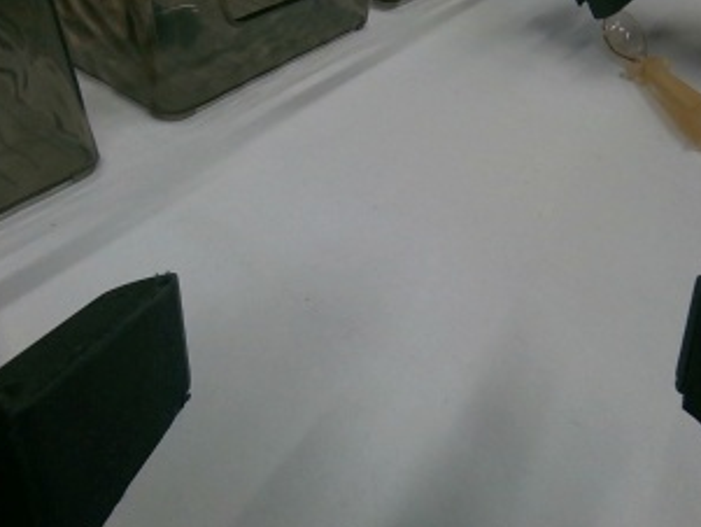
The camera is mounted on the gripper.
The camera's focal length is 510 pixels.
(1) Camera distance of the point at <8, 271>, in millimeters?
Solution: The depth of the point at <8, 271> is 160 millimeters.
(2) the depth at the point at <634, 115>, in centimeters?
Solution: Along the camera's viewing axis, the point at <634, 115> is 27.2 centimeters out.
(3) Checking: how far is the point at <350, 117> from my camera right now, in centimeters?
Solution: The point at <350, 117> is at a depth of 23.6 centimeters.
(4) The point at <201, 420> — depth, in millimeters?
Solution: The point at <201, 420> appears at a camera distance of 137 millimeters.
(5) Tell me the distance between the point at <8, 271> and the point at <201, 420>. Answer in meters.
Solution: The point at <8, 271> and the point at <201, 420> sit about 0.079 meters from each other.
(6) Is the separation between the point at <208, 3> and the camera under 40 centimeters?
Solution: Yep.
